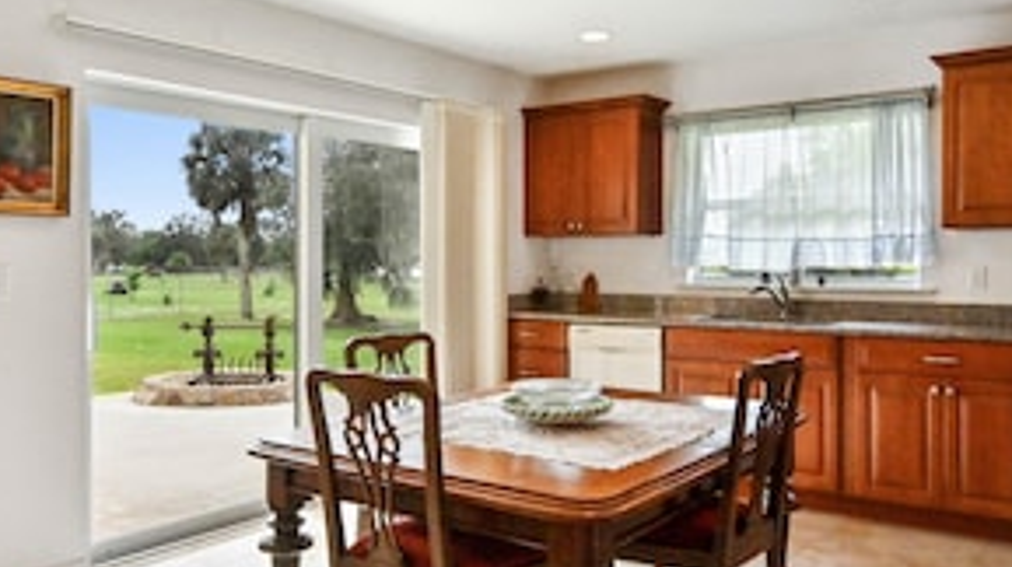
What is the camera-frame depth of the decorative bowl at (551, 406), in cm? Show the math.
Edge pixels: (502, 403), (613, 403)
Actual span parallel to the image plane ≈ 33.1 cm
Span in pixels = 613 - 502 = 111 px
Focal length ≈ 910 px
Depth = focal length · actual span / span in pixels = 910 · 33.1 / 111 = 271.4 cm
